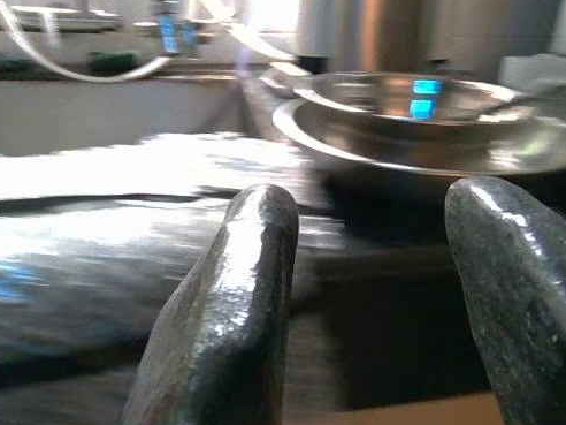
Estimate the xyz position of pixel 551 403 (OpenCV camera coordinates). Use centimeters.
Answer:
(3.5, 2.5, 6.0)

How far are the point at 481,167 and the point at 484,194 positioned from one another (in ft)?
0.543

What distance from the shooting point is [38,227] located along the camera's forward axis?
0.629 feet

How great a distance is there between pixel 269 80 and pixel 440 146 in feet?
1.115

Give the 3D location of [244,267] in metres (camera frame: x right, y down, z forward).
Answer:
(-0.005, 0.008, 0.067)

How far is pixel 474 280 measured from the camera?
8.2 centimetres

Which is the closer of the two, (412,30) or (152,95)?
(412,30)

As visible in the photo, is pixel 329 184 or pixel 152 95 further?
pixel 152 95

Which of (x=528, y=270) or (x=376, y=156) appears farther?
(x=376, y=156)

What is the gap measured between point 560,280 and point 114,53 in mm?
639

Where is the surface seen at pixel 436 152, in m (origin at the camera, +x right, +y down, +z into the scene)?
(0.079, -0.031, 0.236)

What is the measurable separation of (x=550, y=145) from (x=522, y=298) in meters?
0.217

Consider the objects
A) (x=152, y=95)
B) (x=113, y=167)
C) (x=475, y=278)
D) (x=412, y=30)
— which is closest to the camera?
(x=475, y=278)

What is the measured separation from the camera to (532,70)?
60.9 cm

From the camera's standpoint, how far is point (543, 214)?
73 millimetres

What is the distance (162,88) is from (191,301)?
0.614 metres

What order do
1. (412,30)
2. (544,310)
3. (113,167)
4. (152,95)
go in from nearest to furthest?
(544,310) → (113,167) → (412,30) → (152,95)

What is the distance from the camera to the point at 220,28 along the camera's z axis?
0.504 metres

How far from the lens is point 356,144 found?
25.6 cm

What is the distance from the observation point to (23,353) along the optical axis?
170 millimetres

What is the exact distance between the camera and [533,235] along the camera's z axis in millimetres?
69

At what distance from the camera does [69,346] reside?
0.560 feet

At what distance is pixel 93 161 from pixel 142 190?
0.153 ft
